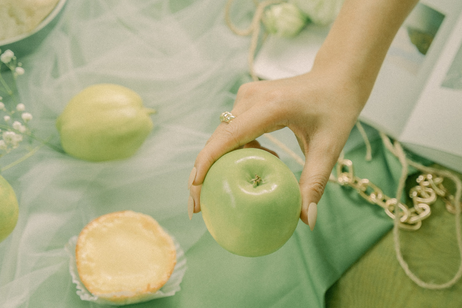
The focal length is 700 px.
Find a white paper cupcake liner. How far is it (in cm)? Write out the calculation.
Location: (160, 293)
Edges: (73, 278), (182, 278)
Apparent size = 182 − 73 = 109 px
True size ≈ 8.2 cm
Distance = focal length × true size ÷ apparent size = 700 × 8.2 ÷ 109 = 52.7 cm
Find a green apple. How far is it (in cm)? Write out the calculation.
Location: (250, 202)
Edges: (240, 149), (260, 255)
Apparent size = √((260 − 240)² + (255 − 149)²) = 108 px
True size ≈ 7.0 cm
Distance = focal length × true size ÷ apparent size = 700 × 7.0 ÷ 108 = 45.4 cm
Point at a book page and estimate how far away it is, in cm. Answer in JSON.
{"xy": [399, 55], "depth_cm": 65.6}
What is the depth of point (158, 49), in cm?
63.3
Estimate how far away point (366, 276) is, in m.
0.561
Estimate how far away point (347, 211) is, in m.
0.586
